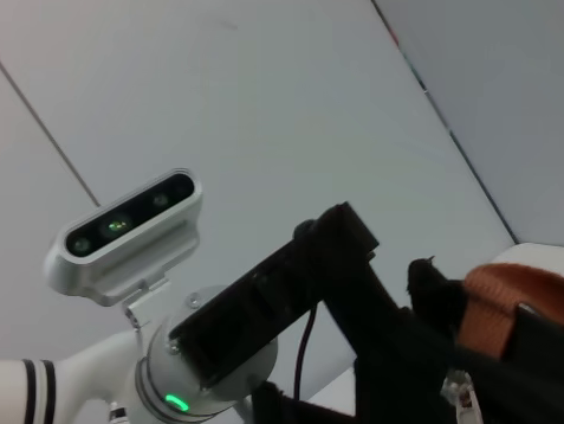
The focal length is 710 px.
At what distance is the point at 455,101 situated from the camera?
0.91 metres

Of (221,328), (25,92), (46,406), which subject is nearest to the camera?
(221,328)

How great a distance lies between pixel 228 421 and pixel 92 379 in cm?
47.1

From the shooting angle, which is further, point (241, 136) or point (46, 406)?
point (241, 136)

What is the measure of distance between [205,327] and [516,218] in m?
0.71

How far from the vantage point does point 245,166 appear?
35.64 inches

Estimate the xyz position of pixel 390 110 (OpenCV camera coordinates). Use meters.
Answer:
(0.145, -0.135, 0.948)

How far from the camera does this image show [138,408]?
0.46 metres

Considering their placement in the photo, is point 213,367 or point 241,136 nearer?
point 213,367

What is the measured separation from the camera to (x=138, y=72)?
0.87 meters

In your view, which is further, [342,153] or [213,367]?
[342,153]

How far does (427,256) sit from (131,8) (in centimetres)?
49.7

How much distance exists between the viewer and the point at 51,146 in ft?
2.78

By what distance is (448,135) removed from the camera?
96.7 centimetres

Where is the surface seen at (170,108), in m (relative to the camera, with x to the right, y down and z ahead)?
(-0.136, -0.127, 0.878)

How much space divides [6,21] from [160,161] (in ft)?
0.76

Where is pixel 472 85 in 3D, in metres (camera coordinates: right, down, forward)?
(0.232, -0.154, 0.866)

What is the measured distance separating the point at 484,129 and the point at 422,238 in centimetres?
17.0

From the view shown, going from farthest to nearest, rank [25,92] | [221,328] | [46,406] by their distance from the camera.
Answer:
1. [25,92]
2. [46,406]
3. [221,328]

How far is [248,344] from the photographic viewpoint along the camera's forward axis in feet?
1.13

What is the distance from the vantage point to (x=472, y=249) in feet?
3.24

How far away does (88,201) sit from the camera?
861 mm

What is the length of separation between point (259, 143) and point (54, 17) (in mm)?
281
